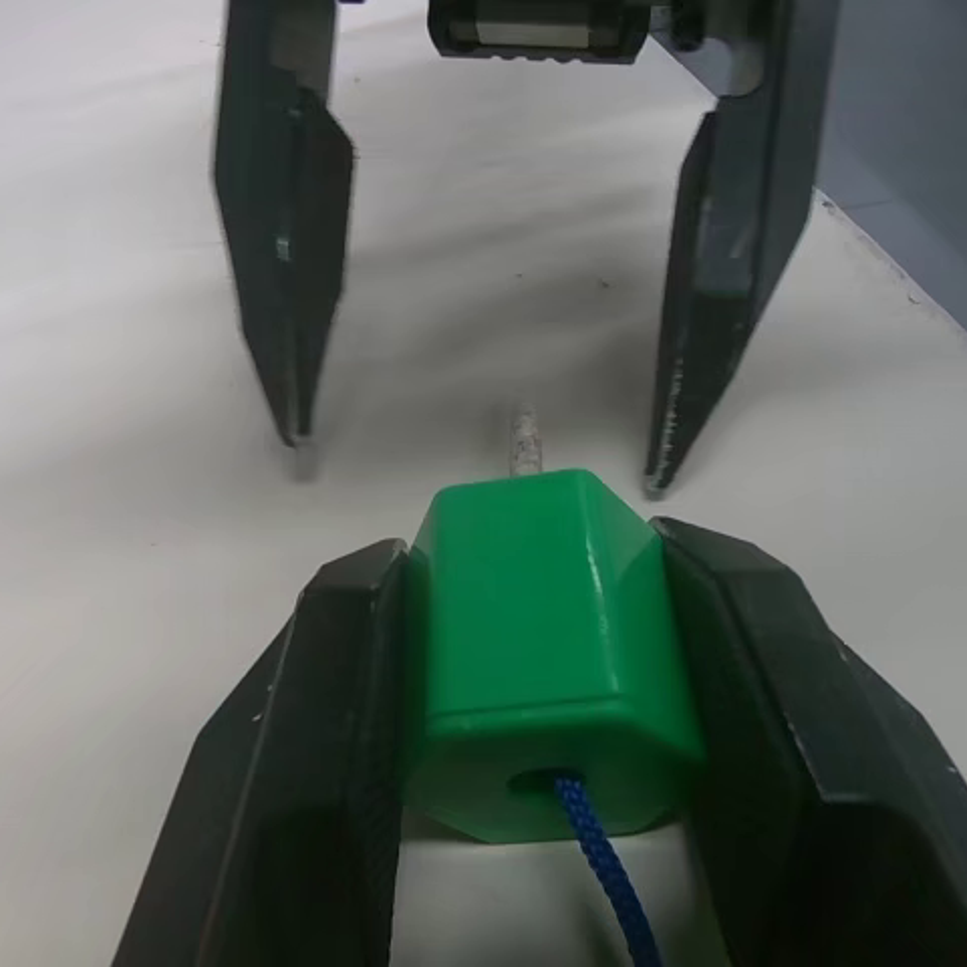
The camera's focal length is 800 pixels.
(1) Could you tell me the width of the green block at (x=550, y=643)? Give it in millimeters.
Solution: About 27 mm, judging by the image.
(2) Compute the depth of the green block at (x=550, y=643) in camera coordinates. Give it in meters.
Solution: I'd estimate 0.073 m.
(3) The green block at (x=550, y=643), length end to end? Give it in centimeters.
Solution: Roughly 3.9 cm at its longest.
